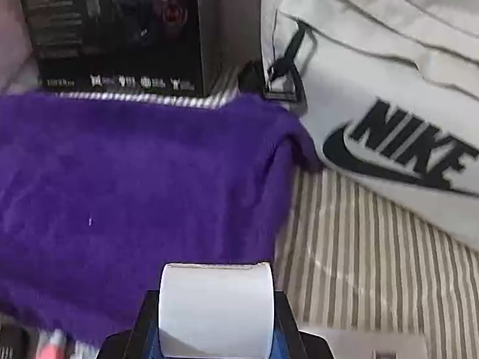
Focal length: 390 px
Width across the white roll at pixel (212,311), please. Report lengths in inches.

1.2 inches.

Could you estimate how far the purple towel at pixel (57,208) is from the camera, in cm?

30.2 centimeters.

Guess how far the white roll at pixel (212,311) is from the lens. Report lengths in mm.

100 millimeters.

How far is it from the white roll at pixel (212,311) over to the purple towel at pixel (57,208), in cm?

24.1 centimeters.

